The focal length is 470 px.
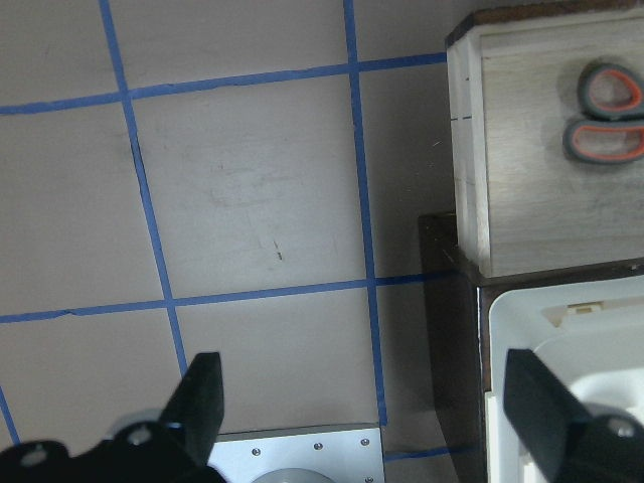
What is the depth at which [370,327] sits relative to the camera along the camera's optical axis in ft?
1.791

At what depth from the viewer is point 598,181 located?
1.242 ft

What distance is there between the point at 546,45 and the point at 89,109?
43.5cm

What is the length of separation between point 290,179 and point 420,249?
163mm

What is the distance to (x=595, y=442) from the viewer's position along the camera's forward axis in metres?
0.092

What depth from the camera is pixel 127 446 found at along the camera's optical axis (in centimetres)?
9.2

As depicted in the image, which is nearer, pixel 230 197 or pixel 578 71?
pixel 578 71

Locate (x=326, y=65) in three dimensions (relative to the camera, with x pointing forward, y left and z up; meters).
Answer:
(0.479, -0.002, 0.182)

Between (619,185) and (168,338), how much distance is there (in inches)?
19.06

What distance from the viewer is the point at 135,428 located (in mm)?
97

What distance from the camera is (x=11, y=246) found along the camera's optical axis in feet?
1.716

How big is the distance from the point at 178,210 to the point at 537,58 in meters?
0.375

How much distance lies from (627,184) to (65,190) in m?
0.546

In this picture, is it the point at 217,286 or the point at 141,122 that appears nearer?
the point at 141,122

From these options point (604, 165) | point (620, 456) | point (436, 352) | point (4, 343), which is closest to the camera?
point (620, 456)

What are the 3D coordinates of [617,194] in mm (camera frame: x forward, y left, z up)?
(383, -241, 40)

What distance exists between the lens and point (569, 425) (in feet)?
0.323

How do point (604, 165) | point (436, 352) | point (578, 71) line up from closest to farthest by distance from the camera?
1. point (578, 71)
2. point (604, 165)
3. point (436, 352)

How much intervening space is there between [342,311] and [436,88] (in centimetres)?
26.5

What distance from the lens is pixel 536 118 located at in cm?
36.0

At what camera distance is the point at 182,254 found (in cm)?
52.6

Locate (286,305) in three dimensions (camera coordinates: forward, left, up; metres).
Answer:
(0.540, 0.044, -0.072)

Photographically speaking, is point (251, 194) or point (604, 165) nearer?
point (604, 165)
